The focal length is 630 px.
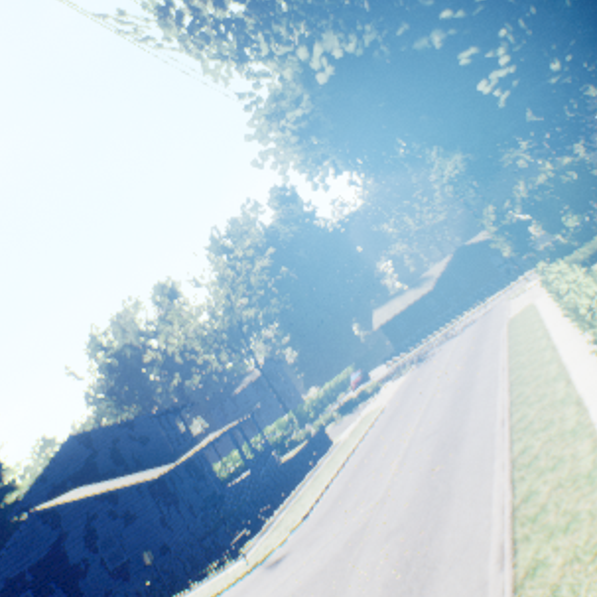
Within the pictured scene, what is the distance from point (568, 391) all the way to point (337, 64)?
11.5 m

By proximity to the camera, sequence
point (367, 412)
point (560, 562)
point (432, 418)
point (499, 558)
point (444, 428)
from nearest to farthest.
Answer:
point (560, 562), point (499, 558), point (444, 428), point (432, 418), point (367, 412)

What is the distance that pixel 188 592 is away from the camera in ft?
87.4

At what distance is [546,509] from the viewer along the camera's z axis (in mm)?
11292

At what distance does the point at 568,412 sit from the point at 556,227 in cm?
3936

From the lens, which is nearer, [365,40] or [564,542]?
[564,542]

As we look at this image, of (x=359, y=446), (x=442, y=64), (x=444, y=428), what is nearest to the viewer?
(x=442, y=64)

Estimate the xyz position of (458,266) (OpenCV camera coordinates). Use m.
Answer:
(19.44, -4.61, 79.93)

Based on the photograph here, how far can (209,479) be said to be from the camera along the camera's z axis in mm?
51695

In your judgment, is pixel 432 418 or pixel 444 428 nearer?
pixel 444 428

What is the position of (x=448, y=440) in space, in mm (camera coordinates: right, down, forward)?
(4577, 4164, 21203)

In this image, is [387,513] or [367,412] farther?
[367,412]

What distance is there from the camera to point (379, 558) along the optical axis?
595 inches

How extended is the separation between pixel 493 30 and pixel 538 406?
9.85 metres

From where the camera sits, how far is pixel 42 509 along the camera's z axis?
3484 centimetres

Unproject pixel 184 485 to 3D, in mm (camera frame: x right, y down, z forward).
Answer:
(-7742, 11830, 44123)

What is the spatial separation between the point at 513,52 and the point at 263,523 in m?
22.1

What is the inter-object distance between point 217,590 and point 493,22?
1982cm

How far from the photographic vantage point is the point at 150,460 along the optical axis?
45.4 m

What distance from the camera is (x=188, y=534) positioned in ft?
130

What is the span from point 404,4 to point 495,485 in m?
10.7

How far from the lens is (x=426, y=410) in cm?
2929

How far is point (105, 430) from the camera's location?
150 feet
